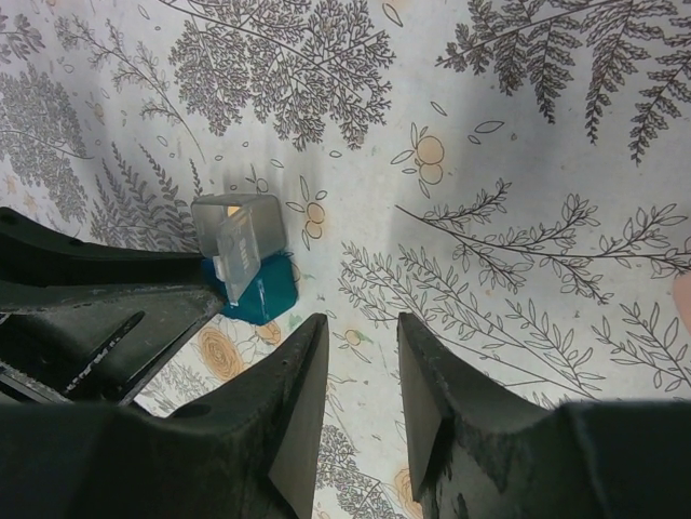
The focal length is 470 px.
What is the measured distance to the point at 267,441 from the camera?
0.063 meters

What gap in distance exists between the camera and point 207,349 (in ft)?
0.965

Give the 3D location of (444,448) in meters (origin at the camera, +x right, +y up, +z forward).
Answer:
(0.013, -0.026, 0.062)

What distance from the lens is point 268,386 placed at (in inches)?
3.36

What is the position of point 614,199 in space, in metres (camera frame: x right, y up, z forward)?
(0.076, 0.017, 0.129)

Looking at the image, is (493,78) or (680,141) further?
(493,78)

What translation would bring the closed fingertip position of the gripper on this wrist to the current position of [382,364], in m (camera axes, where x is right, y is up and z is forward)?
(0.011, -0.027, 0.058)

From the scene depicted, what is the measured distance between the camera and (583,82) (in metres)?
0.124

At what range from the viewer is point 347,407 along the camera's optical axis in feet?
0.760

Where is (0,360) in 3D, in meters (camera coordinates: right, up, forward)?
(-0.143, -0.042, 0.198)

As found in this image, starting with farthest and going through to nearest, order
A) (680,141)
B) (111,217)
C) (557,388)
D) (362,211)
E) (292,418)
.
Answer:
1. (111,217)
2. (362,211)
3. (557,388)
4. (680,141)
5. (292,418)

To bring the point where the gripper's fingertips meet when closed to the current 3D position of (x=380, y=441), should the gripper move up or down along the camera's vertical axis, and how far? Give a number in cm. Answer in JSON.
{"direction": "down", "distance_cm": 6.9}

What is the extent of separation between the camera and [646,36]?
11.2 centimetres

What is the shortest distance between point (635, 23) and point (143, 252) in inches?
8.76

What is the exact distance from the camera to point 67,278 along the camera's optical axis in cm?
23.6

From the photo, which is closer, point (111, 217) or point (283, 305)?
point (283, 305)

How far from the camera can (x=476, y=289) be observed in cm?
16.5

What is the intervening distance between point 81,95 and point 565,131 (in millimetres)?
270

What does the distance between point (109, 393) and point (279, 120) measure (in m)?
0.150

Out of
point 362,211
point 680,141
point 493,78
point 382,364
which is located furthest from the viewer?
point 382,364

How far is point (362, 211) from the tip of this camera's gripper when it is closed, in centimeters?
5.2

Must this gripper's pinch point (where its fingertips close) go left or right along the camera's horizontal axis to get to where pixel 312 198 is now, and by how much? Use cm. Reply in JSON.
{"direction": "left", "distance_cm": 1.9}

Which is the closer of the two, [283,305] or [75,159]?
[283,305]

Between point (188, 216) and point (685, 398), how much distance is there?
233 mm

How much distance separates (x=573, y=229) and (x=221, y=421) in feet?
0.385

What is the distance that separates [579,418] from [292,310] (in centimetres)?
20.4

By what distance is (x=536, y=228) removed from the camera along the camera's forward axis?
0.145m
